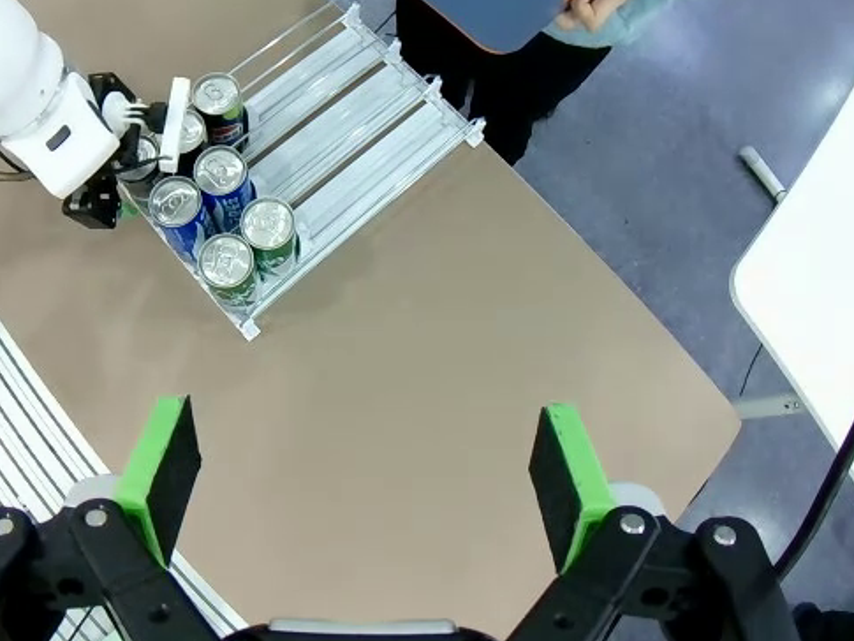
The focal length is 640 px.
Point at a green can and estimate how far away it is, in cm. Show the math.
Pixel: (268, 224)
Endpoints: (247, 241), (297, 230)
Size in the image = sqrt((297 - 247)^2 + (241 - 230)^2) = 51 px
Physical size: about 4.7 cm
Distance = focal length * physical size / size in the image = 640 * 4.7 / 51 = 59.0 cm
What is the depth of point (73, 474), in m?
0.757
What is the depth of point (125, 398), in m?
0.666
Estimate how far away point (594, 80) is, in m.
1.872
